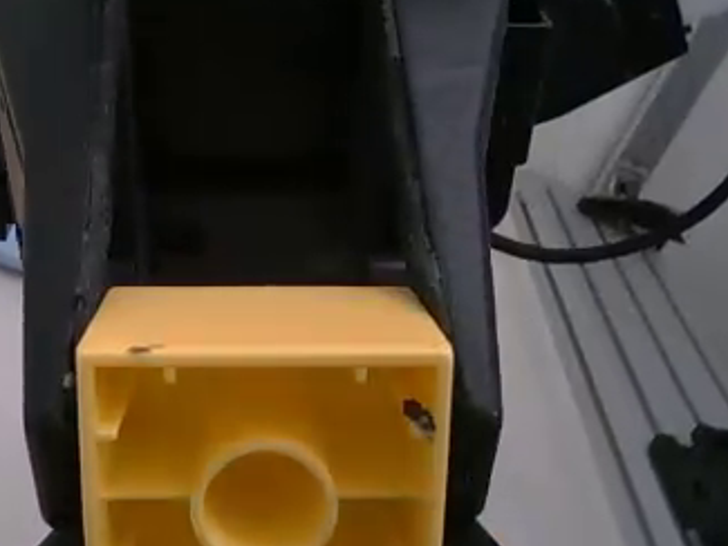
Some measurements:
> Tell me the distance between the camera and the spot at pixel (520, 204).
Approximately 889 millimetres.
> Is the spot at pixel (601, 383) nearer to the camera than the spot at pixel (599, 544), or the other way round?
The spot at pixel (599, 544).
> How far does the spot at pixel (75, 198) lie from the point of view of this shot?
Approximately 87 millimetres.
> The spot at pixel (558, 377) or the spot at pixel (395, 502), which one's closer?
The spot at pixel (395, 502).
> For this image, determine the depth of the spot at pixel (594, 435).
Approximately 619 millimetres.
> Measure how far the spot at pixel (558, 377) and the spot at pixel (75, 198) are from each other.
Approximately 618 millimetres.
